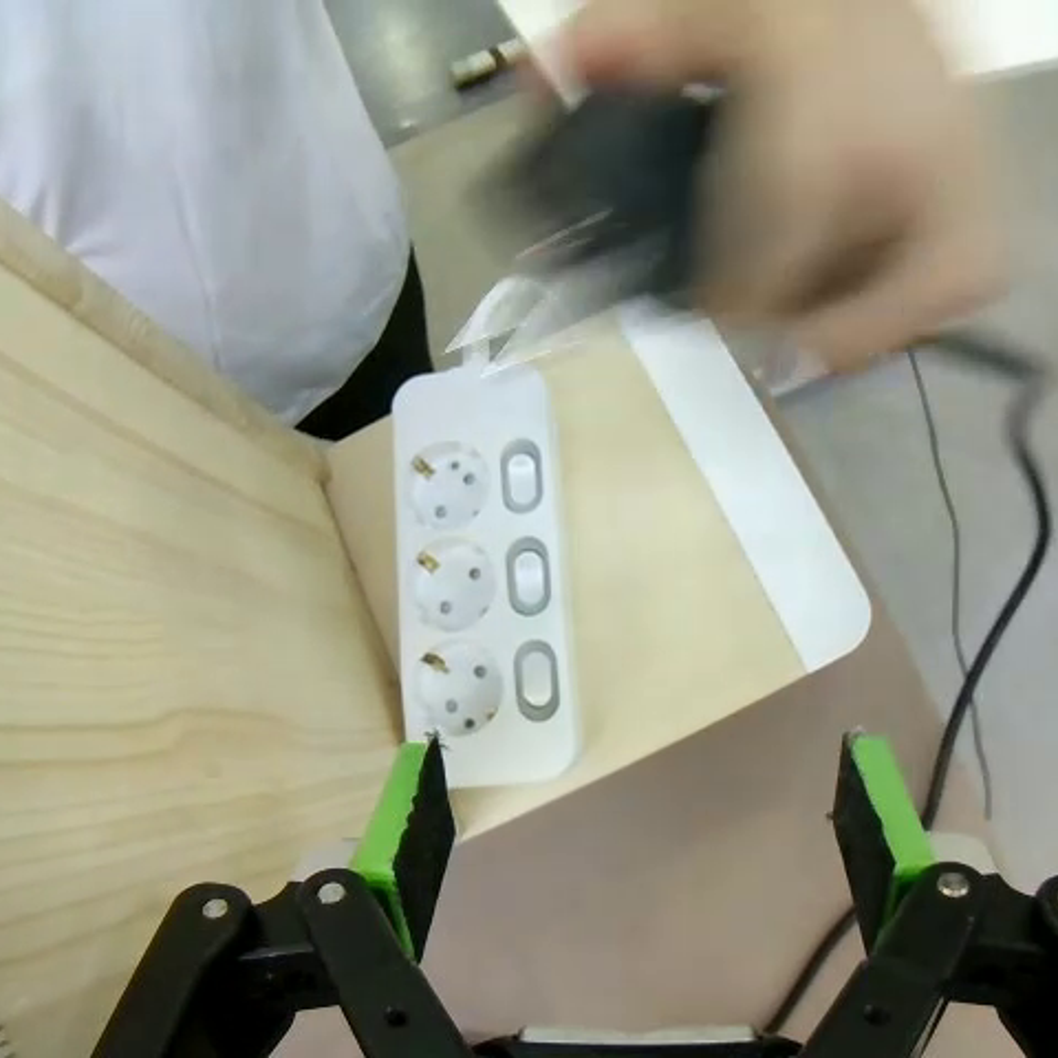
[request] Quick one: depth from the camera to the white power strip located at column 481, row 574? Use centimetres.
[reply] roughly 32.2 cm
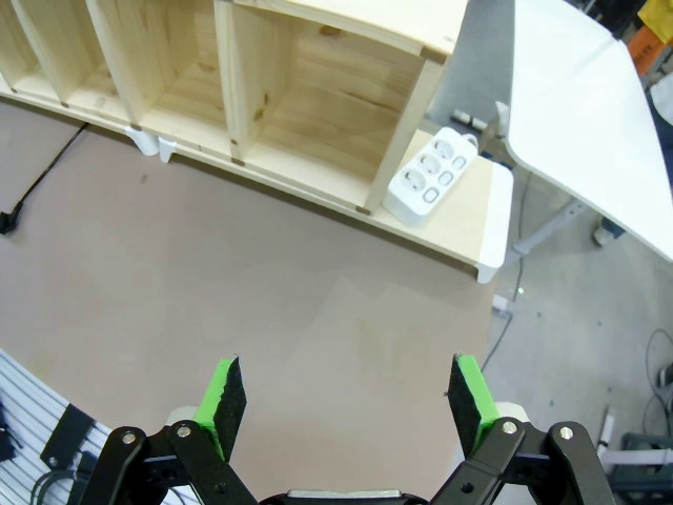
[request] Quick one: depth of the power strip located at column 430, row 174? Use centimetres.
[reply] roughly 52.8 cm
